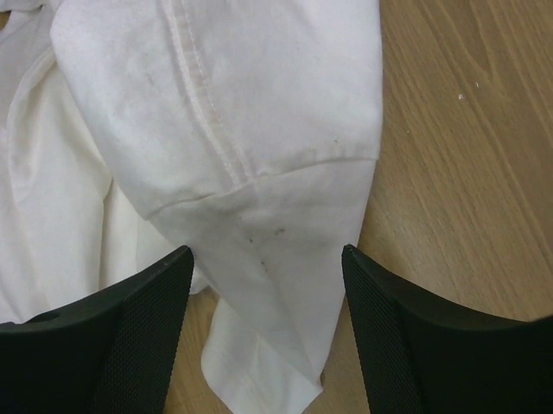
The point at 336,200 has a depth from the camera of 15.2 cm.
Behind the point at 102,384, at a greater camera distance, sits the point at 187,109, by 5.4 cm.
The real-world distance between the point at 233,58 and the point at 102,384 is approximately 12.7 cm.
